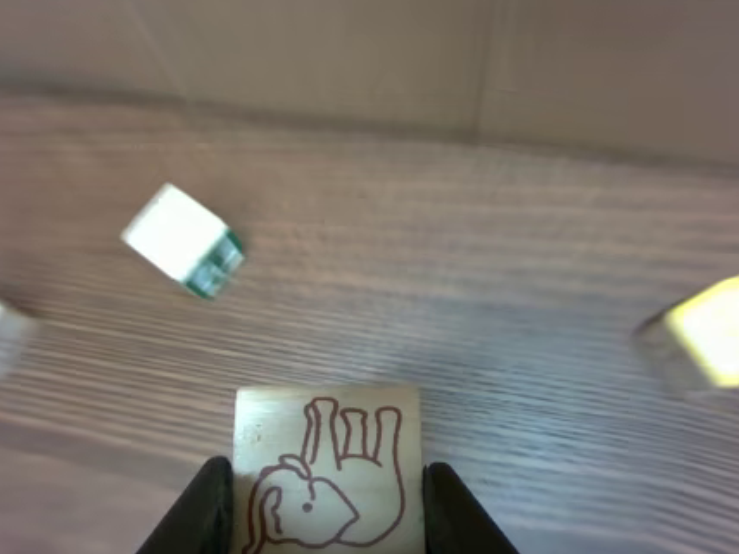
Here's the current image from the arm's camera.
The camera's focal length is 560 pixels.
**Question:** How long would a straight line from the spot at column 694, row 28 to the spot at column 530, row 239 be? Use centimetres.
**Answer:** Roughly 9.5 cm in a straight line.

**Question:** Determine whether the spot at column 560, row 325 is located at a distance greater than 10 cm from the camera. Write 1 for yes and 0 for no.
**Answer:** 1

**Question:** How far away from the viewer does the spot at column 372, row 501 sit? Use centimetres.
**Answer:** It's about 8.6 cm away.

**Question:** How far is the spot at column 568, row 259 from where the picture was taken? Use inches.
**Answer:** Its depth is about 9.5 in.

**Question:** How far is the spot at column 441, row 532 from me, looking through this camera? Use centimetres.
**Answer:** Approximately 7.6 cm.

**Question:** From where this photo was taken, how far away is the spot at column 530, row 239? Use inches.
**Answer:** The spot at column 530, row 239 sits about 9.6 in away.

